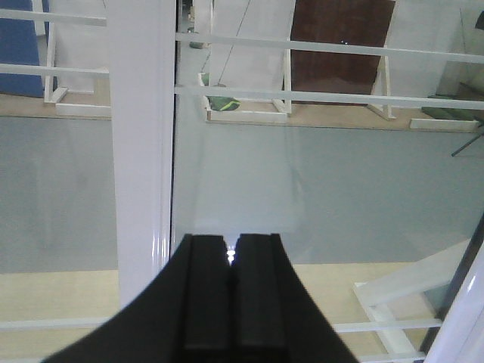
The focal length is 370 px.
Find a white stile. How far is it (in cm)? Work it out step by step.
Location: (144, 150)
Opposite edges: (113, 153), (172, 153)
Size in pixels = 172 − 113 = 59 px
True size ≈ 7.9 cm
Distance from the camera = focal length × true size / size in pixels = 370 × 7.9 / 59 = 49.5 cm
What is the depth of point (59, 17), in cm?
44.1
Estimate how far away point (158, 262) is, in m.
0.605
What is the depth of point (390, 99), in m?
0.537
